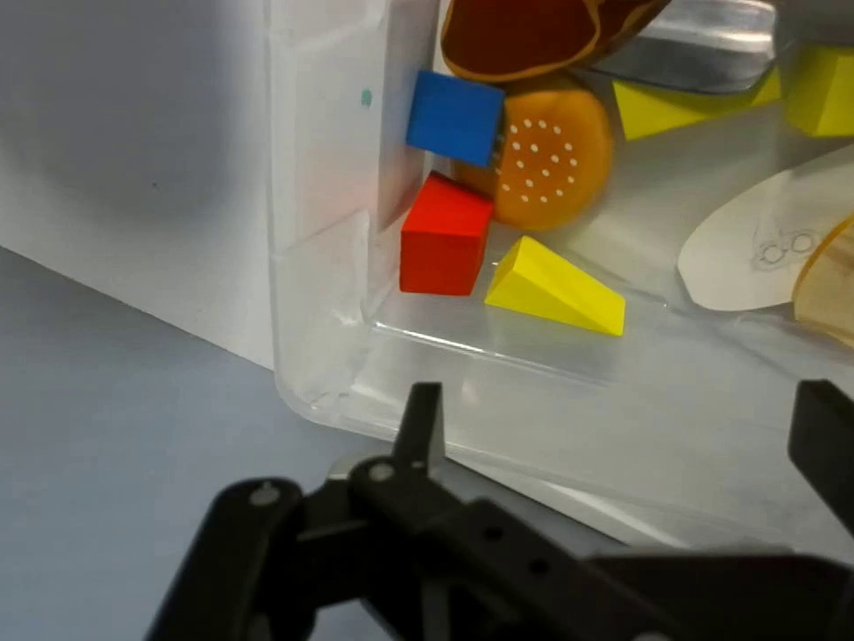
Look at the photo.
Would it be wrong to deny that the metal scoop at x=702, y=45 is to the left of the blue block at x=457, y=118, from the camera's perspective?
no
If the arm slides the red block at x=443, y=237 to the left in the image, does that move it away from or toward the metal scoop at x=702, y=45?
away from
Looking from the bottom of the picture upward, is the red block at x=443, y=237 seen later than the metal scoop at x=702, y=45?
no
